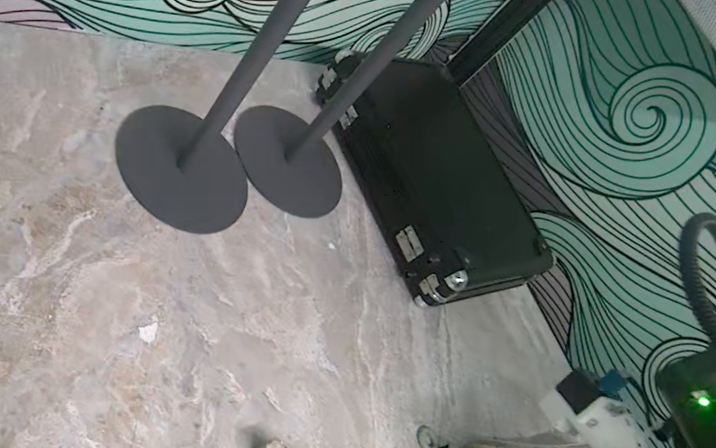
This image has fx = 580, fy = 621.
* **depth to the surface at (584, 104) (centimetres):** 89
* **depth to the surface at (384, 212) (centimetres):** 70
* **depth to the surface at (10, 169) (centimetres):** 43
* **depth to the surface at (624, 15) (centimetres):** 85
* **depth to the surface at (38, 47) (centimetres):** 51
